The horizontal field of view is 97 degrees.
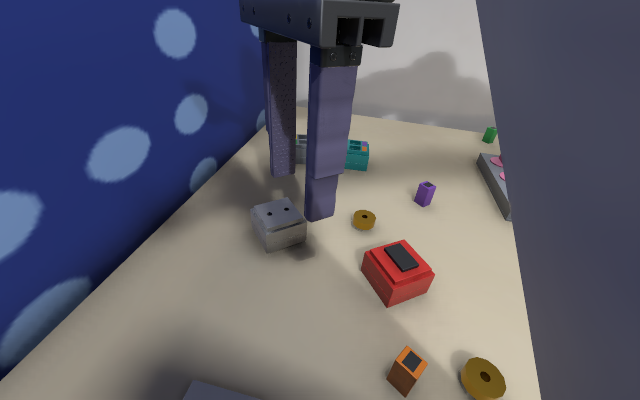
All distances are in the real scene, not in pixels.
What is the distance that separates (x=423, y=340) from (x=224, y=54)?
1.345 ft

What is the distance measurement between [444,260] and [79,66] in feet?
1.163

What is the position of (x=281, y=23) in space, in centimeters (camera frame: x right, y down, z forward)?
(-2.2, -10.2, 16.3)

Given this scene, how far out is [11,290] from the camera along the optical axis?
0.617ft

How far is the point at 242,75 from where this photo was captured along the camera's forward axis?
0.449 meters

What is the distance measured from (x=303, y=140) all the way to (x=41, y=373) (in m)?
0.361

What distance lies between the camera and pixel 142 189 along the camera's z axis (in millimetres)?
286

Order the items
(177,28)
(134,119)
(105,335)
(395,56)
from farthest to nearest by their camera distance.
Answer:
(395,56) > (177,28) > (134,119) > (105,335)

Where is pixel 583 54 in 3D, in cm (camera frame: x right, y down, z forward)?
(2.1, -1.2, 2.3)

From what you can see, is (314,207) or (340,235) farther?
(340,235)

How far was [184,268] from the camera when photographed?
0.862ft

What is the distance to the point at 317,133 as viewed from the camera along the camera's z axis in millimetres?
180

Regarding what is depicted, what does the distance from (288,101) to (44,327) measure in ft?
0.847

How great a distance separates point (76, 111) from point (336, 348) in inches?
10.26

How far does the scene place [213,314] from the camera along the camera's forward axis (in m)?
0.228

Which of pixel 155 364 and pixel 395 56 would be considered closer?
pixel 155 364

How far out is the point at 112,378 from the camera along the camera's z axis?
18.7cm

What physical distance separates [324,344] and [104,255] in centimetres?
21.0

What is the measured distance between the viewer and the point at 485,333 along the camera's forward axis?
232 millimetres

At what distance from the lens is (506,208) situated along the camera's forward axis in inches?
14.18

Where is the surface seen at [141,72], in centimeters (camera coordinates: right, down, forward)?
(-16.3, -11.6, 25.8)

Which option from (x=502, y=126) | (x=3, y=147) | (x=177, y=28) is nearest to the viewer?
(x=502, y=126)

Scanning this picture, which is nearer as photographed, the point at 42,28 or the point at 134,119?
the point at 42,28
